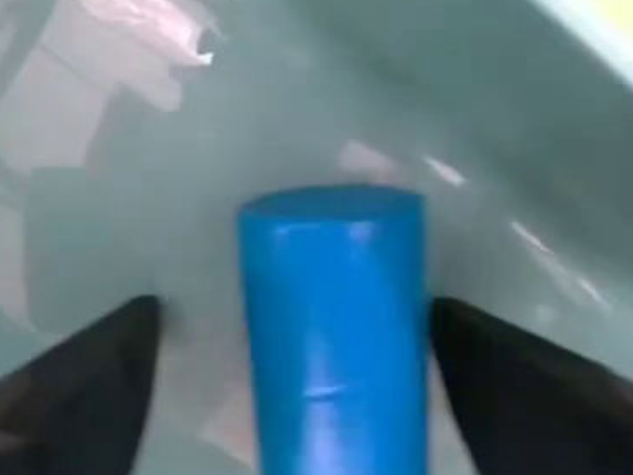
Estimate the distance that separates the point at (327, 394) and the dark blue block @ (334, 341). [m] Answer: ~0.010 m
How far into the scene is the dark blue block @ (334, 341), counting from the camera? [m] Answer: ~0.093 m
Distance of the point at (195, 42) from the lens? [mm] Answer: ~96 mm
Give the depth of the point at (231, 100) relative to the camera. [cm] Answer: ~9.9 cm
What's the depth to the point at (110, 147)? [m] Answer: ~0.098 m
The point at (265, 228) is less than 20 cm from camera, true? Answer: yes
